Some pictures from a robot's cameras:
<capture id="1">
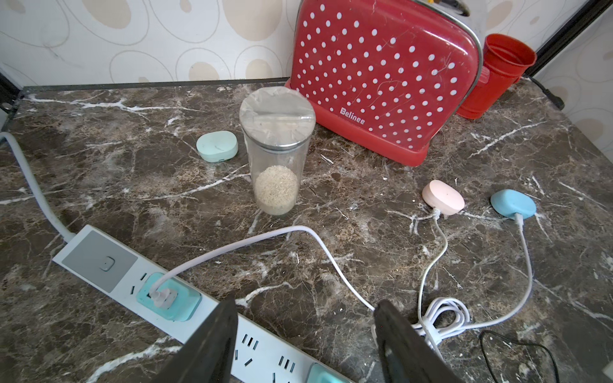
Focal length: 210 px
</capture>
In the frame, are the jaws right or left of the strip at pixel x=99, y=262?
right

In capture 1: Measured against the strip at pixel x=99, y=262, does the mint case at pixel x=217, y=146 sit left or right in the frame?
right

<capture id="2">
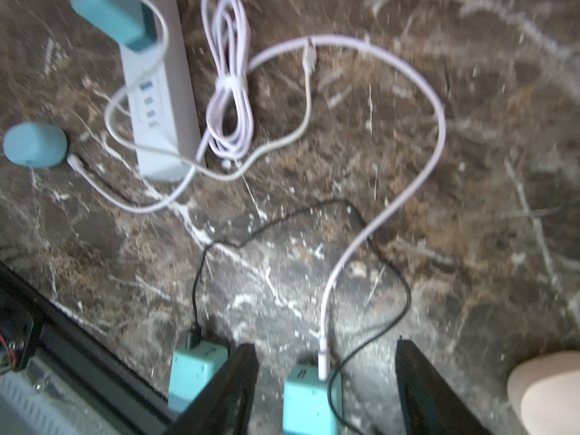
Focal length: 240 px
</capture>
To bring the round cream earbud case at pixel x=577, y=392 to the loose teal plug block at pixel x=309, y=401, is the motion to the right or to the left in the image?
left

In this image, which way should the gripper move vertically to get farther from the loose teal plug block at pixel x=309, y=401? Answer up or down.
up

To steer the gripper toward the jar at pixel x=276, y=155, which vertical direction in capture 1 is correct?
up

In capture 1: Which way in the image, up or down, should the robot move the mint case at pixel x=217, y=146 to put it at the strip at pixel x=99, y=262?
down

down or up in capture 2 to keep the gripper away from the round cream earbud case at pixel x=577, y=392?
up

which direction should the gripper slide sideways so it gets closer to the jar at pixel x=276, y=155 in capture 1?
left

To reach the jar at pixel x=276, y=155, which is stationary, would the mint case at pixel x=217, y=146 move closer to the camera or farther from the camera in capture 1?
closer

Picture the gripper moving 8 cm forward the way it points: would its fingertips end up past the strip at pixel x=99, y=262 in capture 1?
no

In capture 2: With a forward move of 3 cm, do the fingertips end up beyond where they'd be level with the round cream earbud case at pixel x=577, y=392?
yes

